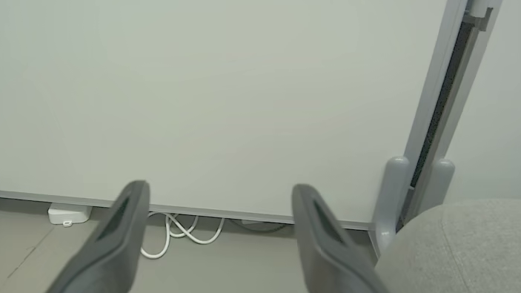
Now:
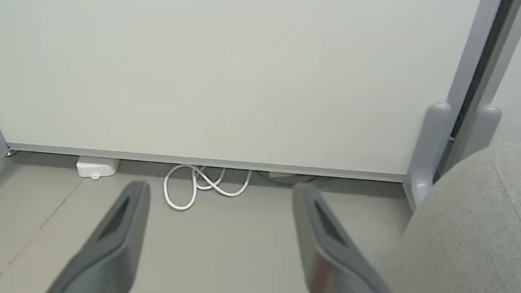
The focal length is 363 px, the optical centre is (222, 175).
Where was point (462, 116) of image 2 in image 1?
[419, 168]
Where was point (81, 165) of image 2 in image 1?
[53, 212]
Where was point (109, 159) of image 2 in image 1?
[81, 206]
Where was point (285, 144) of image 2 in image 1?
[256, 193]
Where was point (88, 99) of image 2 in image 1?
[63, 148]
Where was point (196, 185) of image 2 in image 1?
[169, 232]
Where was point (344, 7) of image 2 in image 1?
[308, 71]
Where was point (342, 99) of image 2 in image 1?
[308, 153]
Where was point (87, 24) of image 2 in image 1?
[64, 78]
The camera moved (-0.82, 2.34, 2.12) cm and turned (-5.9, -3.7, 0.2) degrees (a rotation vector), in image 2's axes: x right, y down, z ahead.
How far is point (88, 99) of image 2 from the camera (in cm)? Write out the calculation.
Same point in image 1: (63, 148)
Lens distortion: small
Without the rotation = (63, 148) rotated by (5.9, 3.7, -0.2) degrees = (88, 112)
Parallax in y = 112 − 99 = 13 px
Pixels from centre = 112 − 175 = -63 px
Depth = (focal length × move down − pixels from centre × move ahead) / parallax = (363 × 2.34 − (-63) × 2.12) / 13 = (849.42 − (-133.56)) / 13 = 982.98 / 13 = 75.6 cm
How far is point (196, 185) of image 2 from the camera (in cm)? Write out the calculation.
Same point in image 1: (169, 232)
Lens distortion: small
Without the rotation = (169, 232) rotated by (5.9, 3.7, -0.2) degrees = (193, 194)
Parallax in y = 194 − 185 = 9 px, too small to triangulate
Estimated depth ≈ 84.7 cm
